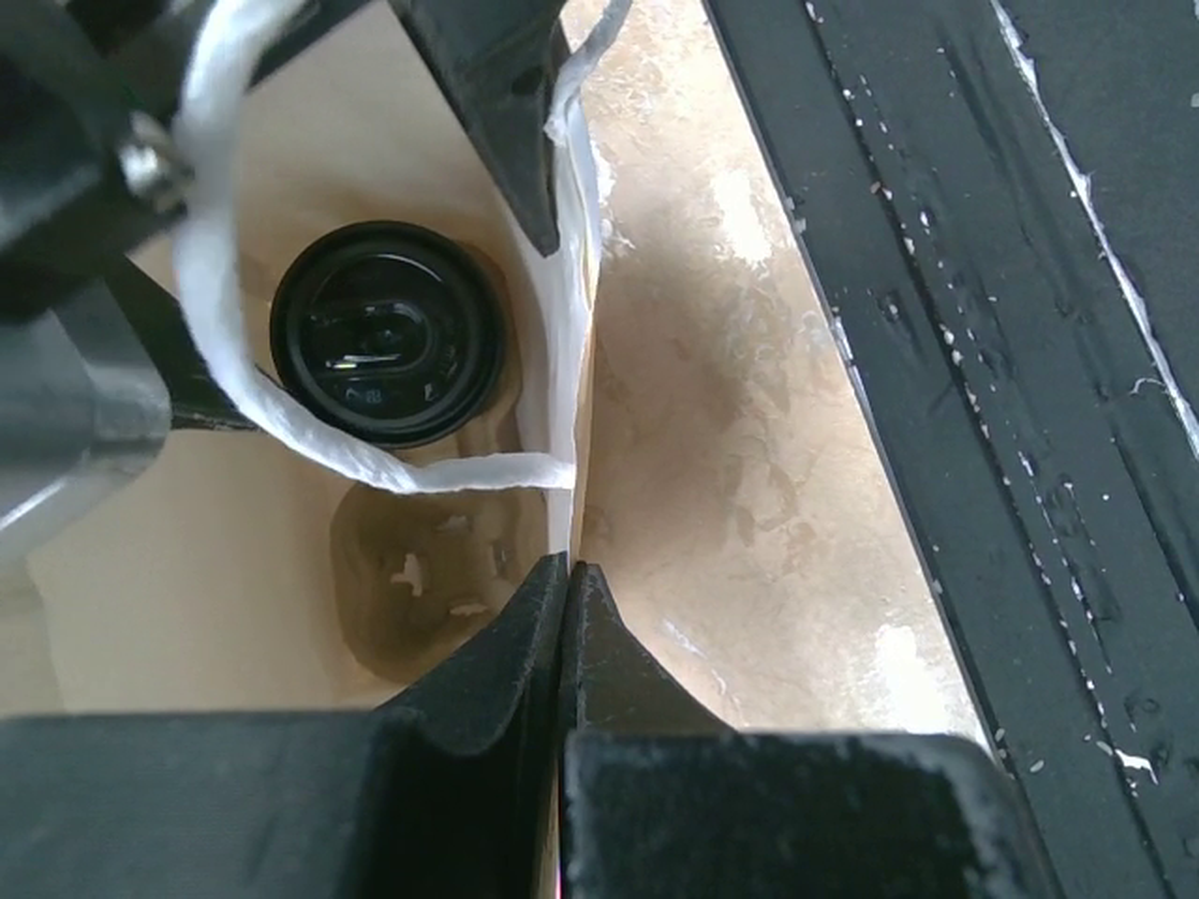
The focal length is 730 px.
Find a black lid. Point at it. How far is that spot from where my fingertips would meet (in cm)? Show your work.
Where the fingertips would meet: pixel (571, 576), depth ~ 14.8 cm
Black lid: pixel (384, 313), depth ~ 27.1 cm
Ahead = object depth - fingertip depth = 27.1 - 14.8 = 12.3 cm
Right of the fingertips ~ -7.6 cm
Down from the fingertips ~ -7.7 cm
Straight-line distance = sqrt(ahead**2 + right**2 + down**2) = sqrt(12.3**2 + (-7.6)**2 + (-7.7)**2) = 16.4 cm
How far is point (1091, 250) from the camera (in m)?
0.265
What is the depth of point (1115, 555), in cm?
26.6
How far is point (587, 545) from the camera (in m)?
0.381
